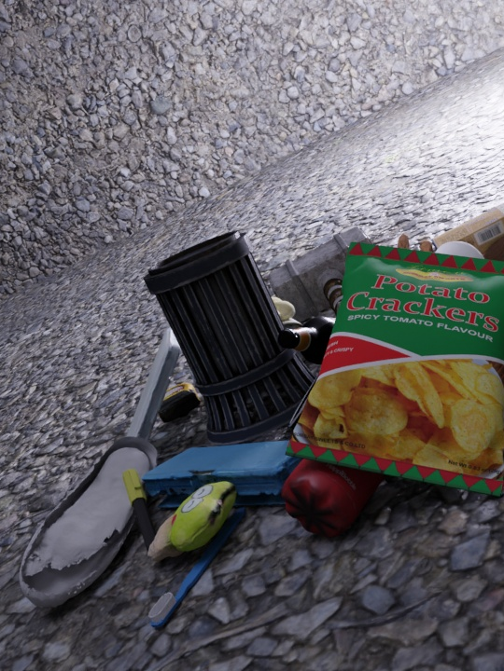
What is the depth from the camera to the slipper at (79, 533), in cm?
101.4
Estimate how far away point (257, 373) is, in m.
1.164
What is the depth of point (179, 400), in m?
1.256
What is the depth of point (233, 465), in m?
0.959
